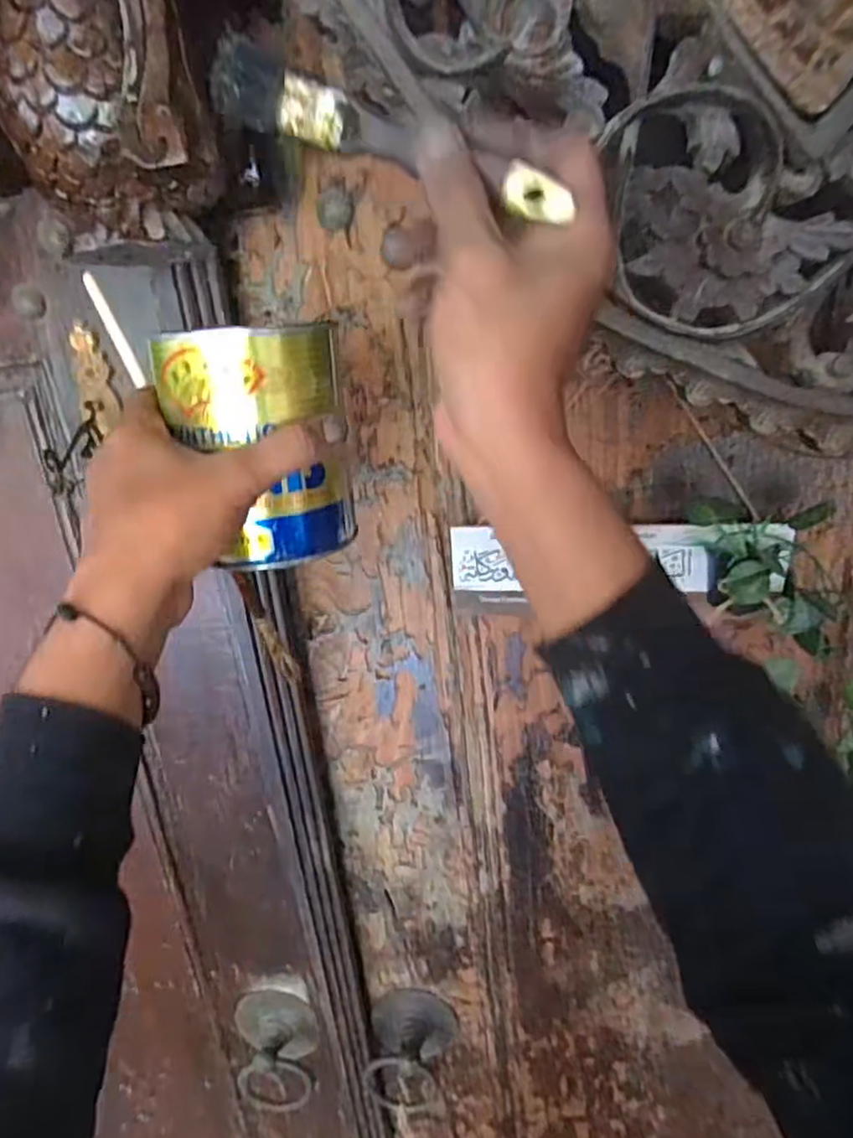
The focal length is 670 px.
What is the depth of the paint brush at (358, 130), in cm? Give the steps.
Edges: (211, 66), (568, 225)
Physical size parallel to the image plane ≈ 16.8 cm
Apparent size = √((568 - 211)² + (225 - 66)²) = 391 px
Distance = focal length · physical size / apparent size = 670 · 16.8 / 391 = 28.8 cm
